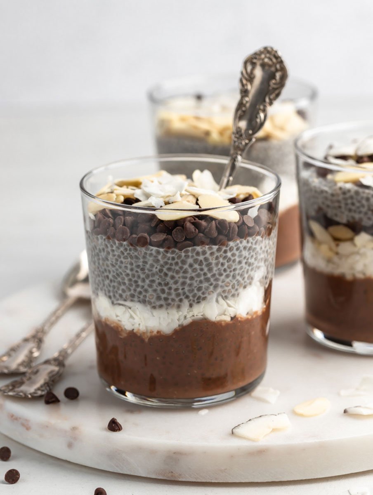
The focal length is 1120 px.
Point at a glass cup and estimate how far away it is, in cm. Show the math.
Position in the image: (181, 287)
Opposite edges: (179, 155), (181, 406)
Size in the image = √((181 − 179)² + (406 − 155)²) = 251 px
Real size ≈ 9.8 cm
Depth = focal length × real size / size in the image = 1120 × 9.8 / 251 = 43.7 cm
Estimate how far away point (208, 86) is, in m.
0.65
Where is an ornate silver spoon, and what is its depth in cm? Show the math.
Position in the image: (253, 102)
Opposite edges: (223, 188), (272, 48)
Size in the image = √((272 − 223)² + (188 − 48)²) = 148 px
Real size ≈ 6.5 cm
Depth = focal length × real size / size in the image = 1120 × 6.5 / 148 = 49.2 cm
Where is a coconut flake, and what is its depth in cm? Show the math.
Position in the image: (261, 426)
Opposite edges: (232, 434), (288, 418)
Size in the image = √((288 − 232)² + (434 − 418)²) = 58 px
Real size ≈ 2.3 cm
Depth = focal length × real size / size in the image = 1120 × 2.3 / 58 = 44.4 cm
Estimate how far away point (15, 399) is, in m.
0.46
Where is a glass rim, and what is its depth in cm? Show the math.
Position in the image: (183, 158)
Opposite edges: (79, 181), (279, 181)
Size in the image = 279 − 79 = 200 px
Real size ≈ 8.3 cm
Depth = focal length × real size / size in the image = 1120 × 8.3 / 200 = 46.5 cm
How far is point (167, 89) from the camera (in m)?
0.63
